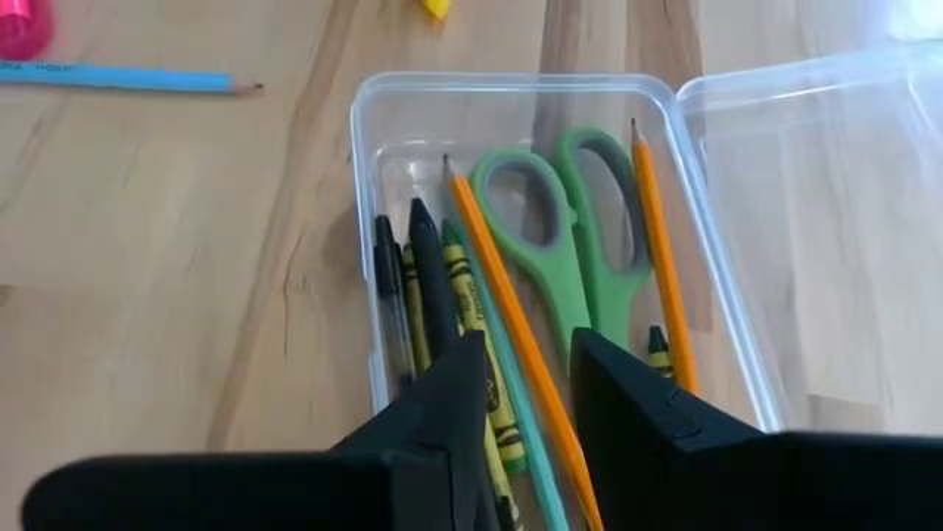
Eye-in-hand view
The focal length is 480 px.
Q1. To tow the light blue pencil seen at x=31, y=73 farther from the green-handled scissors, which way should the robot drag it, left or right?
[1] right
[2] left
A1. 2

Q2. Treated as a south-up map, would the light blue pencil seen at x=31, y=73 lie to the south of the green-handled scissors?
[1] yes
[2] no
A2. 1

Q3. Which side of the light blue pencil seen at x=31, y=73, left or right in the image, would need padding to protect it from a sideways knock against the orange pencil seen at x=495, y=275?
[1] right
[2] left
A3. 1

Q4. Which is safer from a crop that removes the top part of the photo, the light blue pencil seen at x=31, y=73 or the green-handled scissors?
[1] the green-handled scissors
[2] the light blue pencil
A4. 1

